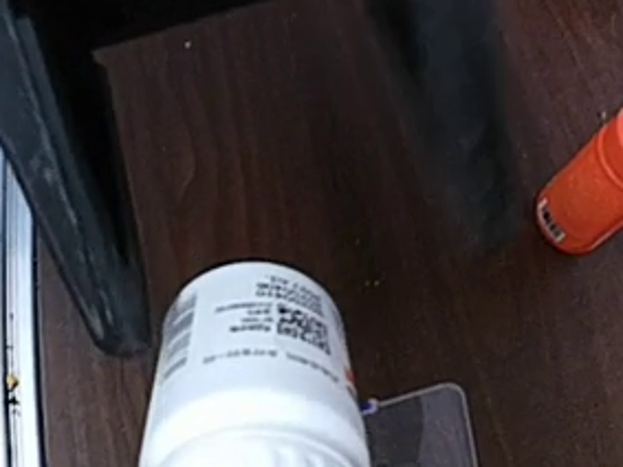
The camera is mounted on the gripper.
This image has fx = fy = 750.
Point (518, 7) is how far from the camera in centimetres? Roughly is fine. 57 cm from the camera.
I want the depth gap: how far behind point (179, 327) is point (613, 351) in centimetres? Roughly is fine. The gap is 34 cm.
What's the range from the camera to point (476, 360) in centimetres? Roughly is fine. I'd say 44 cm.
